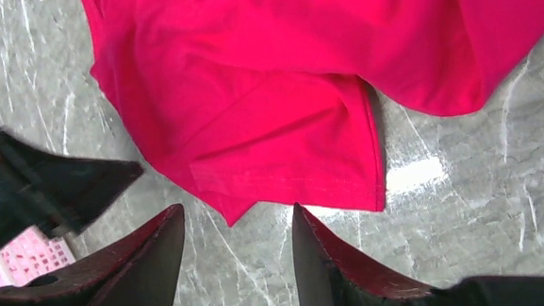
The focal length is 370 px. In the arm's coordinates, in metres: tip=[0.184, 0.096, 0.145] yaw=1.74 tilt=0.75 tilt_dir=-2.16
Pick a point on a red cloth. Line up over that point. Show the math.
Red cloth: at (237, 51)
Spot straight below the gripper: (354, 135)
Offset right in the picture ≈ -0.096 m
Offset up in the picture ≈ 0.050 m
Picture right, in the arm's axes = (cos(yaw), sin(yaw)) = (cos(1.74), sin(1.74)) = (-0.168, 0.986)
Picture up, in the arm's axes = (-sin(yaw), cos(yaw)) = (-0.986, -0.168)
Move = offset right × picture right + offset up × picture up = -0.096 × (-0.168, 0.986) + 0.050 × (-0.986, -0.168) = (-0.033, -0.103) m
New position = tip + move = (0.184, 0.096) + (-0.033, -0.103) = (0.151, -0.007) m
Length of the move = √((-0.033)² + (-0.103)²) = 0.108 m
Already lined up (within 0.02 m)? 0.108 ≥ 0.02, so no
